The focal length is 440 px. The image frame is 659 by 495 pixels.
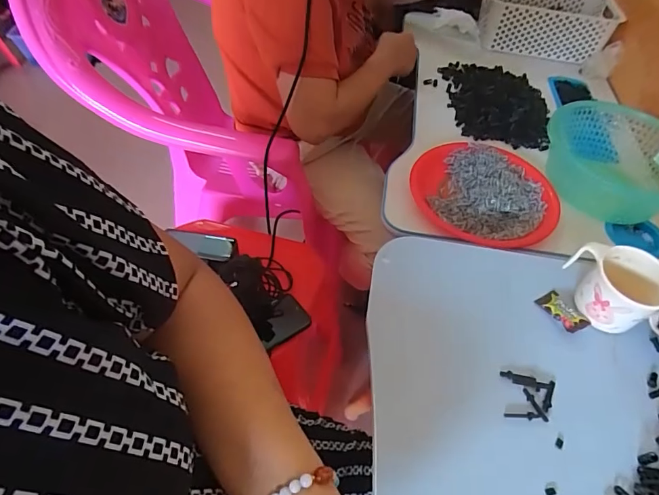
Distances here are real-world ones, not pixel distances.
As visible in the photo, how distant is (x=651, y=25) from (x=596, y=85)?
15.7cm

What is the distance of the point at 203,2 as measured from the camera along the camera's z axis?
3.887ft

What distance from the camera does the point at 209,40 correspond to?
1.26m

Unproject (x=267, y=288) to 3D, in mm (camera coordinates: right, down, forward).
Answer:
(-108, 72, 781)

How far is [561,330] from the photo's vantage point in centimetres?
46.5

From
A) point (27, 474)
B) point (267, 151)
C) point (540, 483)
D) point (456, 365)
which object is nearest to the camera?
point (27, 474)

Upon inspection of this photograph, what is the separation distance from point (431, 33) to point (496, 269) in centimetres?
92.6

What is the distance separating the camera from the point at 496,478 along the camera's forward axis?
382 mm

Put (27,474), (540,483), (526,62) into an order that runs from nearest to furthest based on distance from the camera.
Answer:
(27,474) → (540,483) → (526,62)

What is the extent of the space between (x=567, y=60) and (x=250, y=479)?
113.9 cm

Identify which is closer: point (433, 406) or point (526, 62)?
point (433, 406)

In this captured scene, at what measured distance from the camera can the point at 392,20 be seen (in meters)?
1.39

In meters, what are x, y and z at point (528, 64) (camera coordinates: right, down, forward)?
(0.494, -0.451, 1.052)

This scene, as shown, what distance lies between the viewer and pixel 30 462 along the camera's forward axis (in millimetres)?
189

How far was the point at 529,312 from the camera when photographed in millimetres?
479

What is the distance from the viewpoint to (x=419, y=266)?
508 millimetres

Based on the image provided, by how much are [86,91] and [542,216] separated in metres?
0.79

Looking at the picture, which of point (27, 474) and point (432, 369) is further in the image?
point (432, 369)

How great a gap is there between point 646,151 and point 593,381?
1.657 ft

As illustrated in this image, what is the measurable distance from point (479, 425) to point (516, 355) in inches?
3.39

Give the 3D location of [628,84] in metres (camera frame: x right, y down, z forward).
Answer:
(0.677, -0.368, 0.943)

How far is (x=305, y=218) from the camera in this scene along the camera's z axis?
99.4 cm

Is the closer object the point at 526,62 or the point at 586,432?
the point at 586,432
